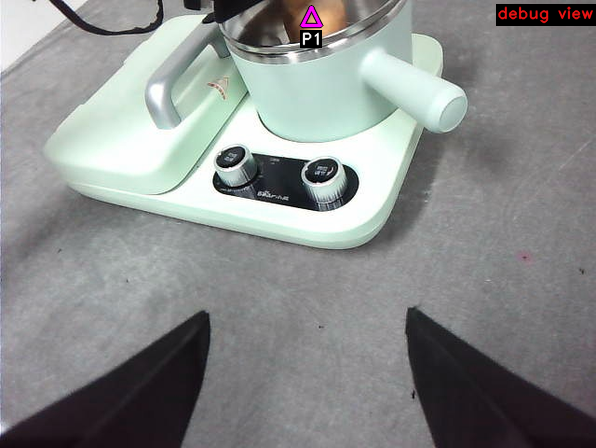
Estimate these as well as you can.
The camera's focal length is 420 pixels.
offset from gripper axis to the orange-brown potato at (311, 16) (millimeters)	right 5; up 104
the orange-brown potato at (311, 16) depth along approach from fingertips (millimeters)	278
